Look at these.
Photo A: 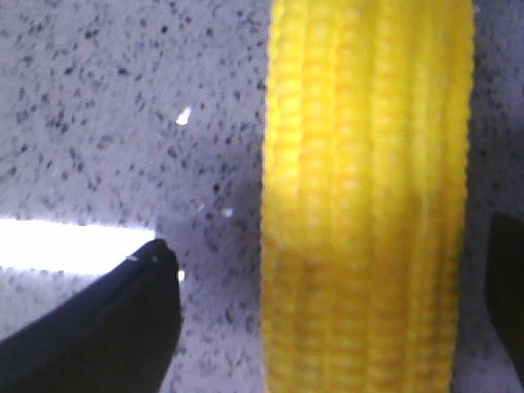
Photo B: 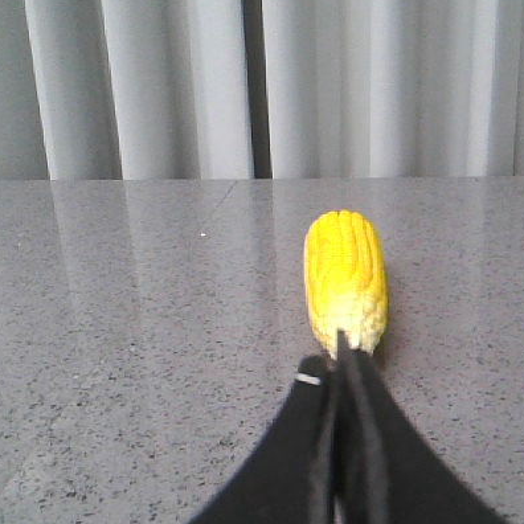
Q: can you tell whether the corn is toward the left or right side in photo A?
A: right
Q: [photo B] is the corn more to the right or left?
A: right
